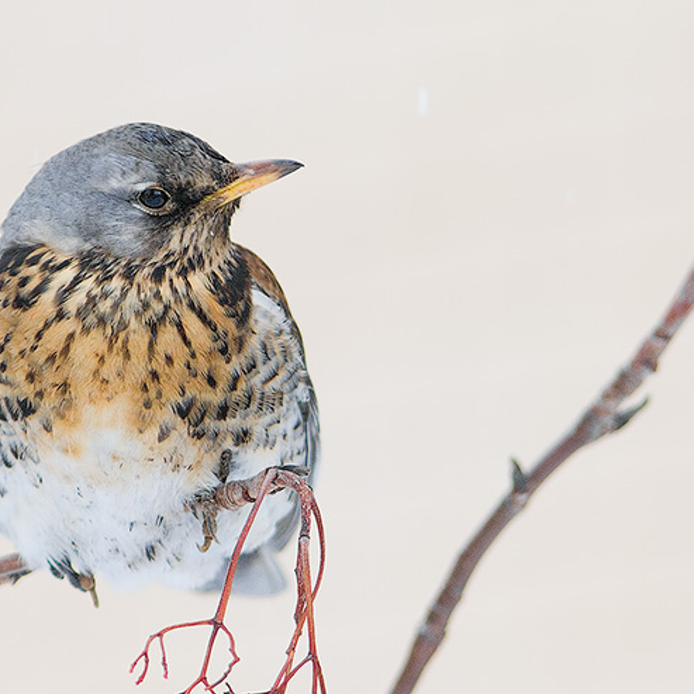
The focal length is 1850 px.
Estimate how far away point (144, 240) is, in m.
0.40
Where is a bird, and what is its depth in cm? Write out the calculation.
Position in the image: (134, 368)
Endpoints: (125, 127), (142, 583)
Size in the image = √((142 − 125)² + (583 − 127)²) = 456 px
Real size ≈ 10.1 cm
Depth = focal length × real size / size in the image = 1850 × 10.1 / 456 = 41.0 cm
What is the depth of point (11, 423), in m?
0.42
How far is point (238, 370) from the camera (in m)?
0.41
